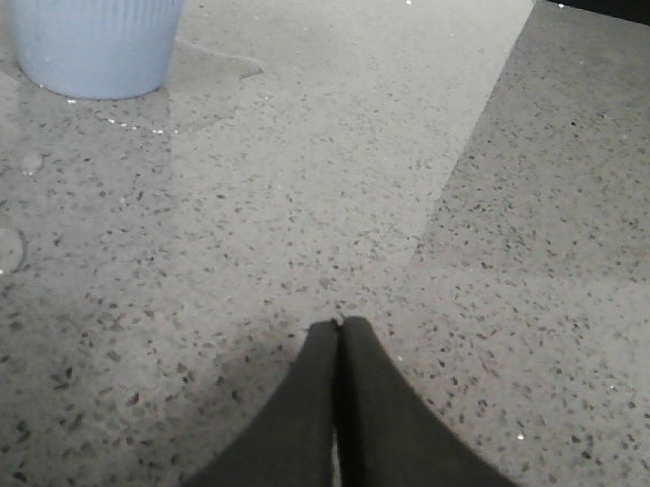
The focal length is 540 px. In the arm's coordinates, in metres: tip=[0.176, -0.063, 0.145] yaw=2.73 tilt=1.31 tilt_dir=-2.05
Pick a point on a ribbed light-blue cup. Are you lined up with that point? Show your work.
Ribbed light-blue cup: at (94, 19)
Spot straight below the gripper: (325, 427)
Error right in the picture ≈ -0.090 m
Error up in the picture ≈ 0.120 m
Picture right, in the arm's axes = (cos(yaw), sin(yaw)) = (cos(2.73), sin(2.73)) = (-0.916, 0.400)
Picture up, in the arm's axes = (-sin(yaw), cos(yaw)) = (-0.400, -0.916)
Move = error right * picture right + error up * picture up = -0.090 * (-0.916, 0.400) + 0.120 * (-0.400, -0.916) = (0.034, -0.146) m
New position = tip + move = (0.176, -0.063) + (0.034, -0.146) = (0.210, -0.209) m
Length of the move = sqrt(0.034^2 + (-0.146)^2) = 0.150 m
Lined up (within 0.02 m)? 0.150 >= 0.02, so no
